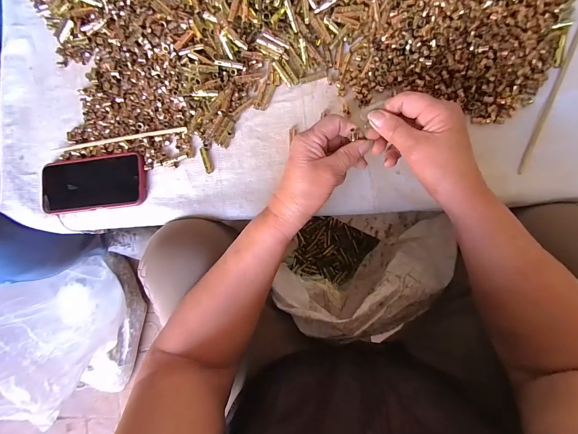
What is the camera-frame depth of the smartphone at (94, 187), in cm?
46.1
